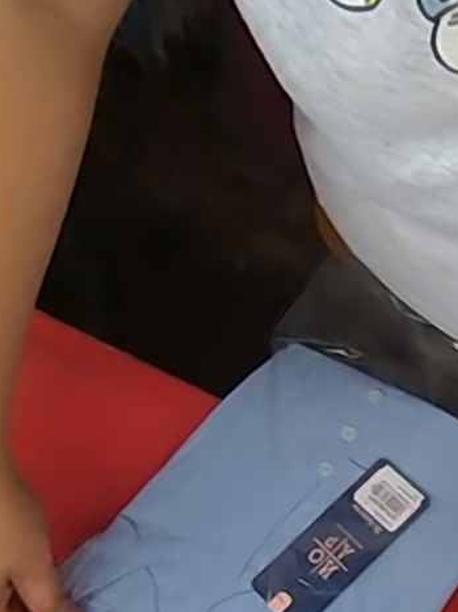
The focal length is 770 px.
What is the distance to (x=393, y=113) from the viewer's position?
283mm

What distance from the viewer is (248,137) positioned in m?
1.42

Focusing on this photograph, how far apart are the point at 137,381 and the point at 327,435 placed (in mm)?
155

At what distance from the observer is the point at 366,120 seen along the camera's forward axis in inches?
11.57

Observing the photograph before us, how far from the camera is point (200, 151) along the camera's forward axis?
138.2 centimetres

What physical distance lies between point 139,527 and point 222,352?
91.1 centimetres

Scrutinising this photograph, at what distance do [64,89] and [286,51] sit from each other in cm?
13.6

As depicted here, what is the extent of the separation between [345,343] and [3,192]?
0.28 metres

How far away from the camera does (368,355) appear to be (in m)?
0.57

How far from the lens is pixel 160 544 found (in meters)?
0.49

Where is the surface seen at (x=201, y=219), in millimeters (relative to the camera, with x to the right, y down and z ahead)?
(-43, -140, 1392)

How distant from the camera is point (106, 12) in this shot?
392 mm

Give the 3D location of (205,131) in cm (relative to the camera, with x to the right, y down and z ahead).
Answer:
(-3.4, -28.3, 138.2)

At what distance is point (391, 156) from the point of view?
307 mm

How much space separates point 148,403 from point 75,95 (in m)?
0.25

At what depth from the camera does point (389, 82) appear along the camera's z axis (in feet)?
0.88

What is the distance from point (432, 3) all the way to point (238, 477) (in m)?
0.34

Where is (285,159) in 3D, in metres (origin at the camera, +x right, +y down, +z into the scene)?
(0.107, -0.254, 1.450)
